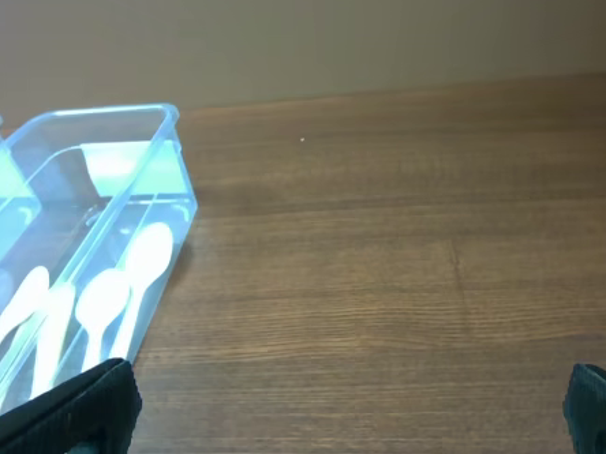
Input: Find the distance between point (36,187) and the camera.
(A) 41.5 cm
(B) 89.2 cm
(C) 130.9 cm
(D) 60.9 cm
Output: A
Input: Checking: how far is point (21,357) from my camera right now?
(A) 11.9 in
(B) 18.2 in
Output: A
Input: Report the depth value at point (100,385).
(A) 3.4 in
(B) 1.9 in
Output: A
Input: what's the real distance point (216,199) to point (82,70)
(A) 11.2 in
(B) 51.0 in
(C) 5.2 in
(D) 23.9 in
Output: A
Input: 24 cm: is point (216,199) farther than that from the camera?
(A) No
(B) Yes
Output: B
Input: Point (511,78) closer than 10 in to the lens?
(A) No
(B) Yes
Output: A
